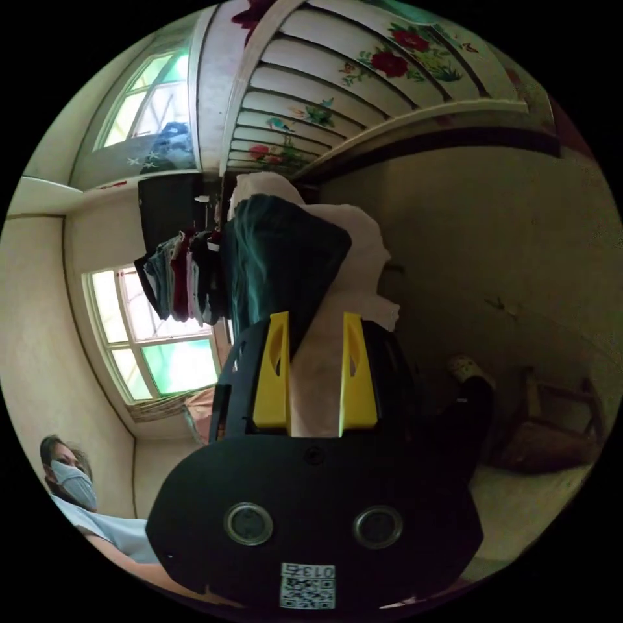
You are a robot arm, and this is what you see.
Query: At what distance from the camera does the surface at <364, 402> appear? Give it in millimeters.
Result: It's 66 millimeters away.
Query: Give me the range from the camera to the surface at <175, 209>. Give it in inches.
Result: 40.0 inches, roughly.
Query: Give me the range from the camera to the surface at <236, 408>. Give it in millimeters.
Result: Roughly 64 millimeters from the viewpoint.
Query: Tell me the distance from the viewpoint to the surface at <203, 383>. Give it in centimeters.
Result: 221.7 centimeters from the camera.
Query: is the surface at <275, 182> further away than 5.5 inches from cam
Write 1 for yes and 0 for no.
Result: 1
